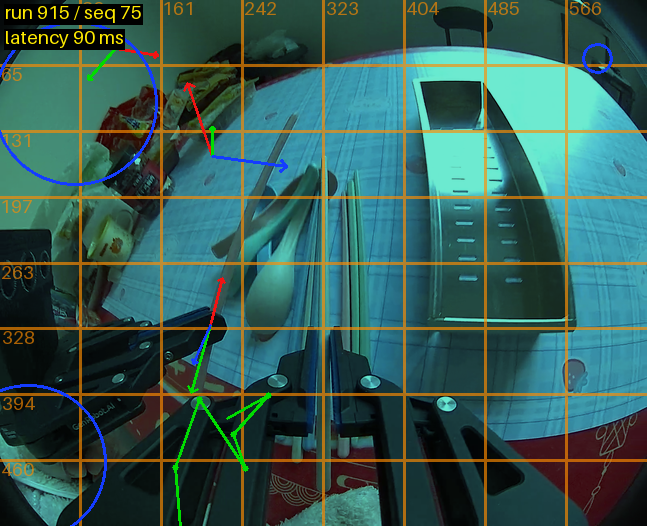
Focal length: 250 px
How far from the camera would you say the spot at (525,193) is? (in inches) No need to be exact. ~6 inches
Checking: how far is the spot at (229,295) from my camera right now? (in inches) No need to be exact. ~9 inches
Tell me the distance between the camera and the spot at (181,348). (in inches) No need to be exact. ~4 inches
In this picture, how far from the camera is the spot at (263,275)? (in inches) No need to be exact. ~8 inches
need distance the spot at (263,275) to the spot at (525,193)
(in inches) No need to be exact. ~9 inches
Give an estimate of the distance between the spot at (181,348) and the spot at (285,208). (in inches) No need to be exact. ~6 inches
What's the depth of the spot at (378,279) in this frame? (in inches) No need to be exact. ~7 inches
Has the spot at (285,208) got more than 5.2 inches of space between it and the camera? yes
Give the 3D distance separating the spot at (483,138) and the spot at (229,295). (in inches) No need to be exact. ~12 inches
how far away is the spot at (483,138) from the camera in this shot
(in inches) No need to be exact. ~8 inches
